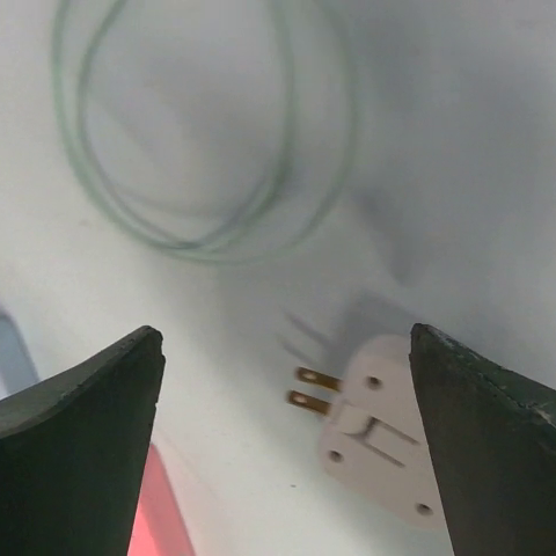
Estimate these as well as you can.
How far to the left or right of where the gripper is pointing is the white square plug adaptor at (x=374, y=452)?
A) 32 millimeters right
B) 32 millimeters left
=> A)
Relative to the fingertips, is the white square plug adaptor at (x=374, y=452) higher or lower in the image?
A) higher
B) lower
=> B)
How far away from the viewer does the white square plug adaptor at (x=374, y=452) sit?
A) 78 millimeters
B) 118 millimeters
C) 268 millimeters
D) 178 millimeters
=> D)
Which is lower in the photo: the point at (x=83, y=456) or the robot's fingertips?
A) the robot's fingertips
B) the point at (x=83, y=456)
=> B)
